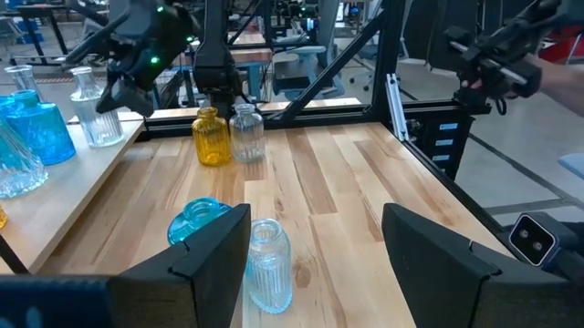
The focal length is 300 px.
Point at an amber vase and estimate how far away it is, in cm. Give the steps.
Location: (210, 126)
Opposite edges: (206, 107), (215, 165)
Size in pixels = sqrt((215 - 206)^2 + (165 - 107)^2) = 59 px
Real size ≈ 10.3 cm
Depth = focal length * real size / size in pixels = 300 * 10.3 / 59 = 52.4 cm
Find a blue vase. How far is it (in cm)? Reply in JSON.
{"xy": [35, 118], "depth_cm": 43.5}
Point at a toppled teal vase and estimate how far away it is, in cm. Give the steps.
Location: (203, 210)
Opposite edges: (168, 232), (216, 201)
Size in pixels = sqrt((216 - 168)^2 + (232 - 201)^2) = 57 px
Real size ≈ 5.2 cm
Depth = focal length * real size / size in pixels = 300 * 5.2 / 57 = 27.4 cm
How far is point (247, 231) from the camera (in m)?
0.10
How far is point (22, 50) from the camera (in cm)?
463.5
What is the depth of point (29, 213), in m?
0.36
